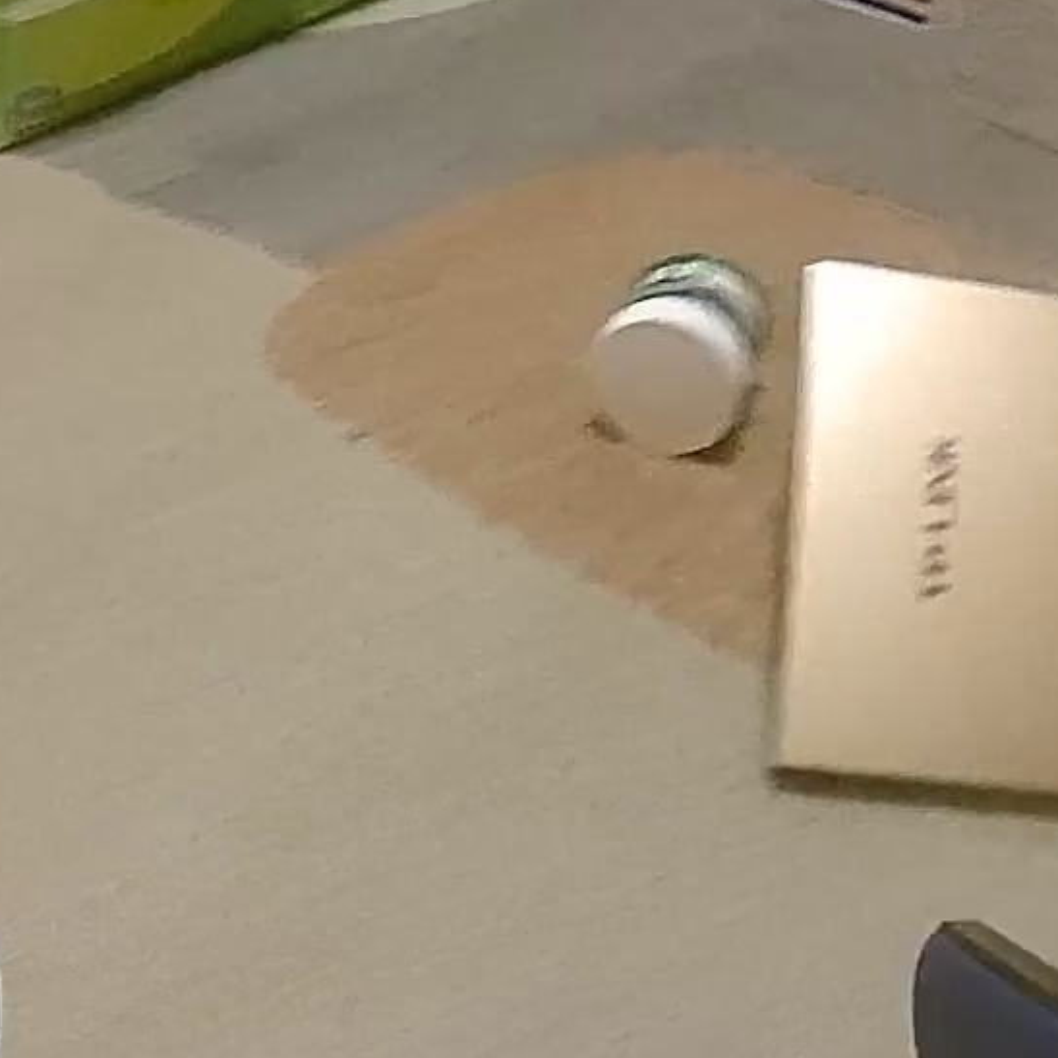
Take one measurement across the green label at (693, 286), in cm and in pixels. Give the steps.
Physical size ≈ 2.6 cm
Edges: (646, 271), (767, 311)
Size in pixels = √((767 - 646)² + (311 - 271)²) = 127 px
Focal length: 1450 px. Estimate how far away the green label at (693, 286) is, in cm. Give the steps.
Depth = focal length × physical size / size in pixels = 1450 × 2.6 / 127 = 29.7 cm
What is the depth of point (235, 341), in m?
0.316
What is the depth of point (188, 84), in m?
0.423
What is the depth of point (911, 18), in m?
0.506
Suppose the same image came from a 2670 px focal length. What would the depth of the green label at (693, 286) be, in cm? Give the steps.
Depth = focal length × physical size / size in pixels = 2670 × 2.6 / 127 = 54.7 cm
